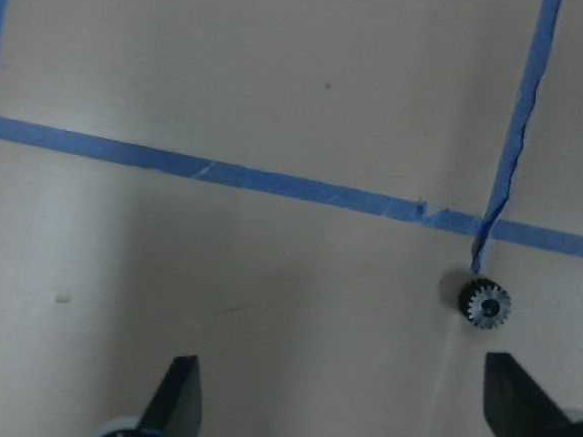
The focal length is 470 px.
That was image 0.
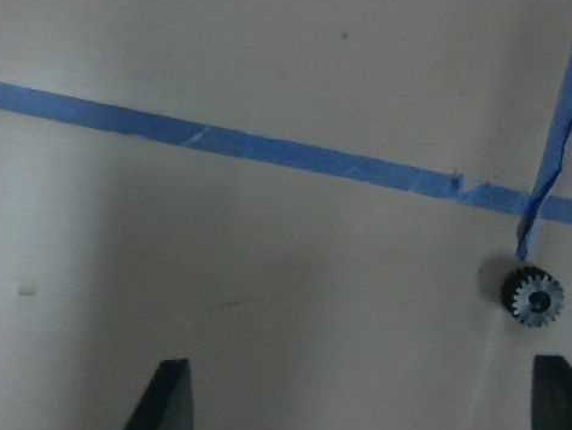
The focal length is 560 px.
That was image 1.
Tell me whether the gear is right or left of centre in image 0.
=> right
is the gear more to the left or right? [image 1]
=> right
